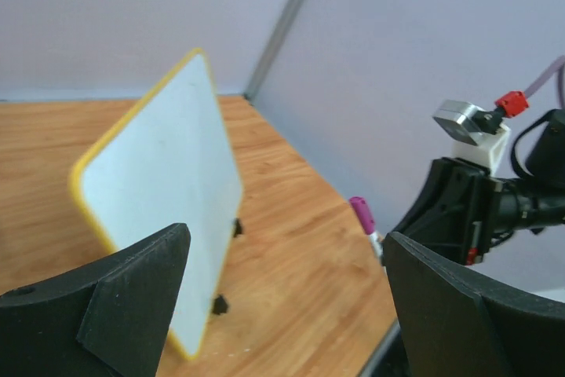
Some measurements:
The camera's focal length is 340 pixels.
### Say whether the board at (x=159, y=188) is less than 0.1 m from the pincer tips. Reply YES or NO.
NO

